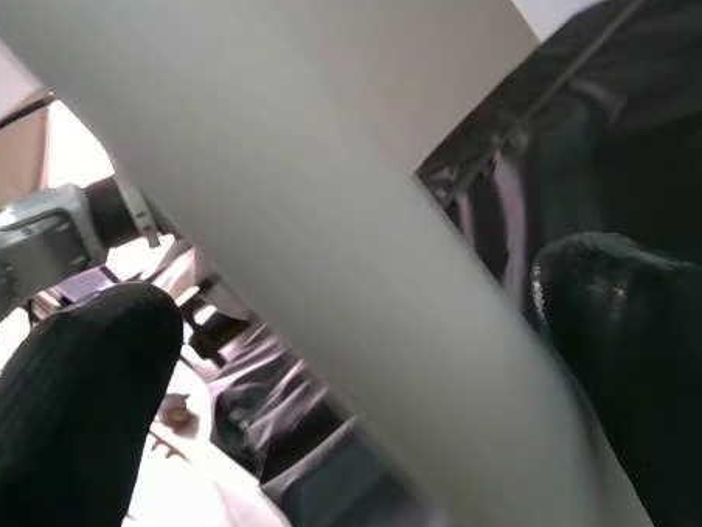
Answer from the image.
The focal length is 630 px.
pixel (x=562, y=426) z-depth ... 8.7 centimetres
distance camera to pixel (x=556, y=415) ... 8.7 centimetres
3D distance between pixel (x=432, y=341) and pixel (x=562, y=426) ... 2.3 centimetres
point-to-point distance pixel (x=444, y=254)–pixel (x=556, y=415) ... 2.7 centimetres
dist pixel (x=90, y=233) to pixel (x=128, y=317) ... 27.6 centimetres
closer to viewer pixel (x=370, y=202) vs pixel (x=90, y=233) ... Pixel (x=370, y=202)
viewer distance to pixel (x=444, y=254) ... 8.2 centimetres
